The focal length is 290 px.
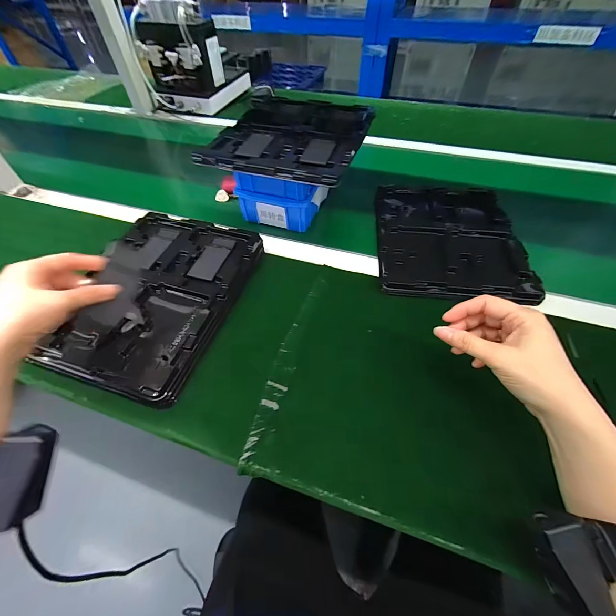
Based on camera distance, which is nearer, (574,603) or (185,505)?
(574,603)

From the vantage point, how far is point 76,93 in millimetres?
1122

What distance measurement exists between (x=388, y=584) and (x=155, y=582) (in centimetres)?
53.9

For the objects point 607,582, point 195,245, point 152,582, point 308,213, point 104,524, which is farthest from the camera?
point 104,524

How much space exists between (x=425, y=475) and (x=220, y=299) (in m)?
0.319

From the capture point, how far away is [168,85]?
861 mm

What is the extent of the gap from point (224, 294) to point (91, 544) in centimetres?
77.8

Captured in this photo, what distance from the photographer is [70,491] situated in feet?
2.338

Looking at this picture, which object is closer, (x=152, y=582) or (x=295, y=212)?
(x=295, y=212)

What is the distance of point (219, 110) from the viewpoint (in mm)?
875

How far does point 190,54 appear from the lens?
77.8 cm

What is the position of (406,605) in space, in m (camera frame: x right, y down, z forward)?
(0.146, 0.443, 0.438)

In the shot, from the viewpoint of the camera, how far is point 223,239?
46.5 centimetres

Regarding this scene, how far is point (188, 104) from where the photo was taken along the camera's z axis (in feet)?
2.849

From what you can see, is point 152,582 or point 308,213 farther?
point 152,582

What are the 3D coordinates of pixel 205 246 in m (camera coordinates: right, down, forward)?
(-0.155, -0.093, 0.445)

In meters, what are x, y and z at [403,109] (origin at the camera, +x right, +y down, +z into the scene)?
(0.285, -0.589, 0.873)

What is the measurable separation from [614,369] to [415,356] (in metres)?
0.261

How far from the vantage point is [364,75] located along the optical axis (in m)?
2.188

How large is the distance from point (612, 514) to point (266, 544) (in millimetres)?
443

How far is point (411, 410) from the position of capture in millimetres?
354

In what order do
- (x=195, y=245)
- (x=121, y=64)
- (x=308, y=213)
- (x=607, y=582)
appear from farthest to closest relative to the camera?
1. (x=121, y=64)
2. (x=308, y=213)
3. (x=195, y=245)
4. (x=607, y=582)

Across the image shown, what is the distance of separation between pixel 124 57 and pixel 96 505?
3.838 feet
